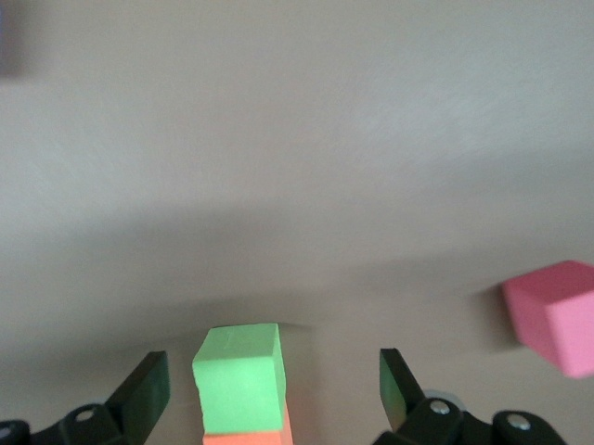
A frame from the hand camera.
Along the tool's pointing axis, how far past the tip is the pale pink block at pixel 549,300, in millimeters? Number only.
94
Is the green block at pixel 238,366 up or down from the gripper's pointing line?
down
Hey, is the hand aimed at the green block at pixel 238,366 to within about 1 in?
Nope
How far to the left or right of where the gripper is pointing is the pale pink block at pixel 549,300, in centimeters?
19.4 to the right
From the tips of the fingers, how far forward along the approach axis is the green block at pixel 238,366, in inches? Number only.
3.1
